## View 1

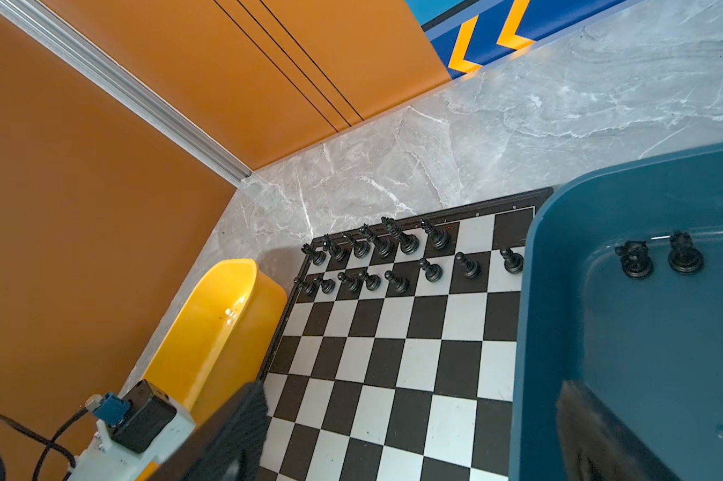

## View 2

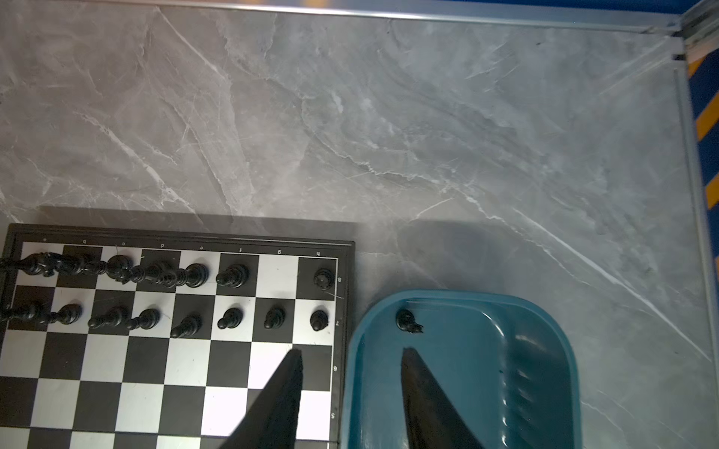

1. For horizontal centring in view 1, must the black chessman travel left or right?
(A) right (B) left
B
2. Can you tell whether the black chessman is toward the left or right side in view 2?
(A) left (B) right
A
